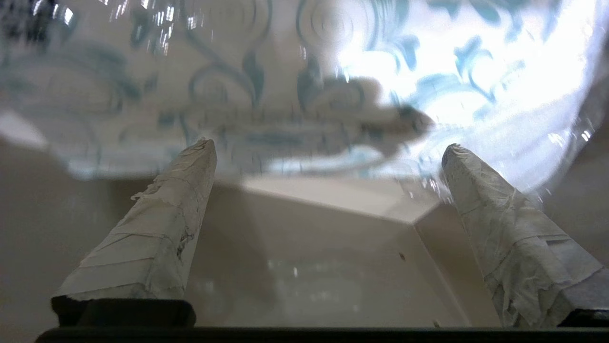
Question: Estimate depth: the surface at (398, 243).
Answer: ~0.298 m.

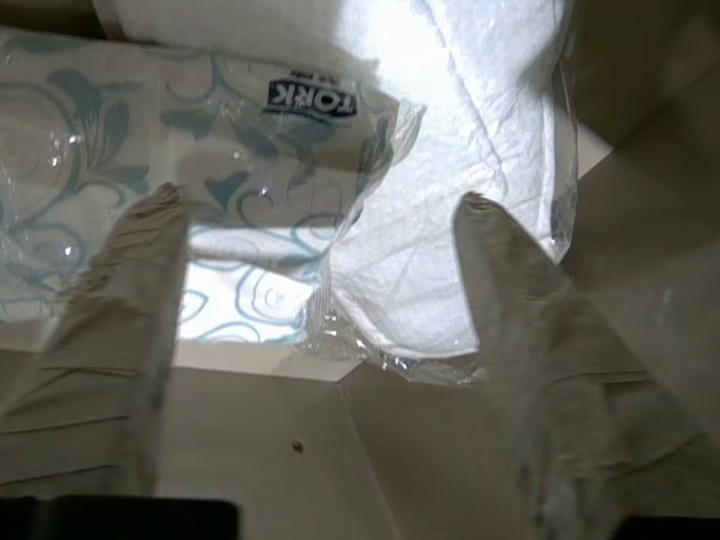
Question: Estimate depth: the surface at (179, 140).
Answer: ~0.162 m.

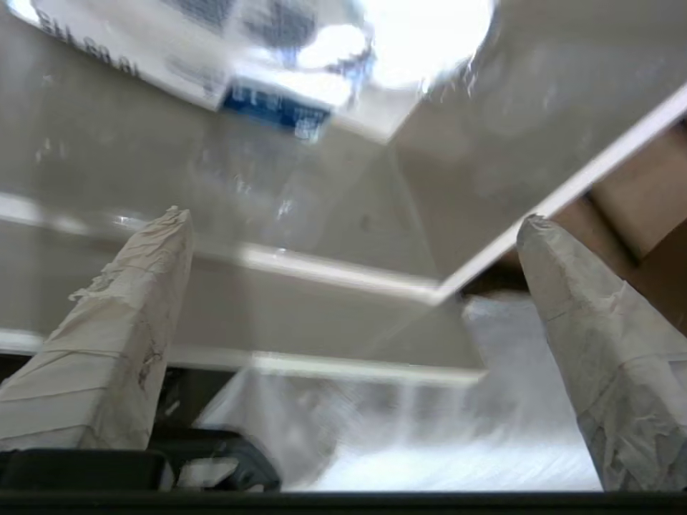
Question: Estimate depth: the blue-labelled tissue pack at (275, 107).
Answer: ~0.302 m.

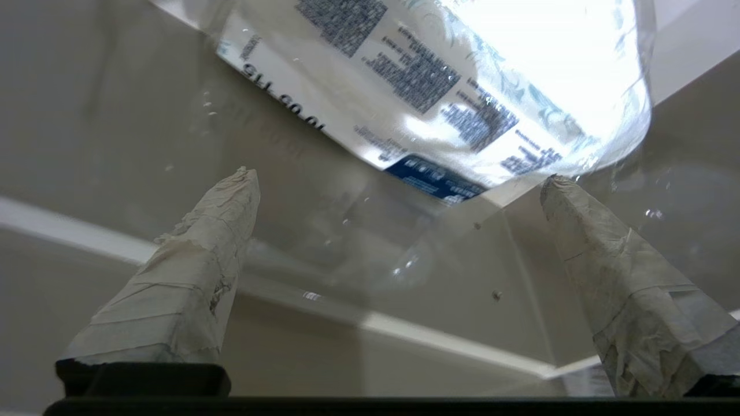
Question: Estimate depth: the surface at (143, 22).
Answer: ~0.190 m.

